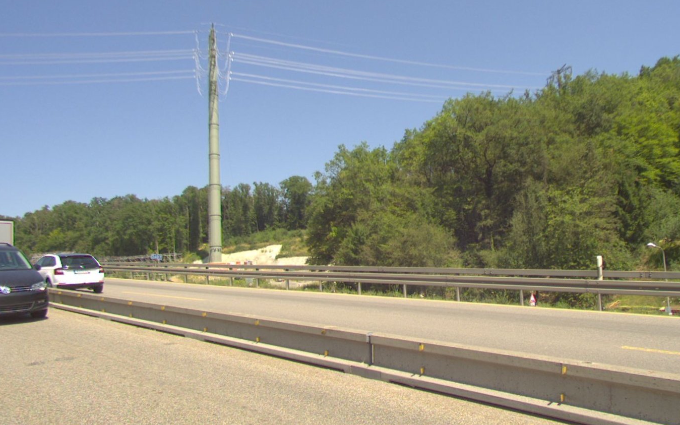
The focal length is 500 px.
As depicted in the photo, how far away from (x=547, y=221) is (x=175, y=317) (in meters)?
41.4

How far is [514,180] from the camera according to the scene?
60.9 meters

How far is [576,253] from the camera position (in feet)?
148

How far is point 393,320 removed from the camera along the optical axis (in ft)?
33.1

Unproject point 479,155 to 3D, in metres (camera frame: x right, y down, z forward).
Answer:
(17.84, -7.15, 63.24)

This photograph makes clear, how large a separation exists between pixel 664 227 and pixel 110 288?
50.0 m

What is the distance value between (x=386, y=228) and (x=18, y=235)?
3556 centimetres

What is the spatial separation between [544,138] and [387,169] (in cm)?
2545

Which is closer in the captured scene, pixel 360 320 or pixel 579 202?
pixel 360 320

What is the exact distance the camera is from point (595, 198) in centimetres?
4719

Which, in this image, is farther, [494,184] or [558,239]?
[494,184]

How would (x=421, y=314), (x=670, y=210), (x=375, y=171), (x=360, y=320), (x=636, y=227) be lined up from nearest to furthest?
(x=360, y=320) → (x=421, y=314) → (x=636, y=227) → (x=670, y=210) → (x=375, y=171)

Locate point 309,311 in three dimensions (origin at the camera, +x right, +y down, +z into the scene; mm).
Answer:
(-713, 2327, 12115)

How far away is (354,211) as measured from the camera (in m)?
77.0

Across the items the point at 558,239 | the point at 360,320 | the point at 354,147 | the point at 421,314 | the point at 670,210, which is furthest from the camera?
the point at 354,147

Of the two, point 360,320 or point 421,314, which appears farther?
point 421,314

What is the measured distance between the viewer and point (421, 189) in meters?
71.0

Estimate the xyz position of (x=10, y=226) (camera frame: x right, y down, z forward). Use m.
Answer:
(-23.95, 1.04, 39.30)

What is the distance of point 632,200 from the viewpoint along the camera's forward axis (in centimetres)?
4767

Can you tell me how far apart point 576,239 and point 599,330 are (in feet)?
134

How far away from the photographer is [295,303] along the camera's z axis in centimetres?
1406

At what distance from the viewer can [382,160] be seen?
79433 millimetres

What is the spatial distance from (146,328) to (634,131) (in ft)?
204
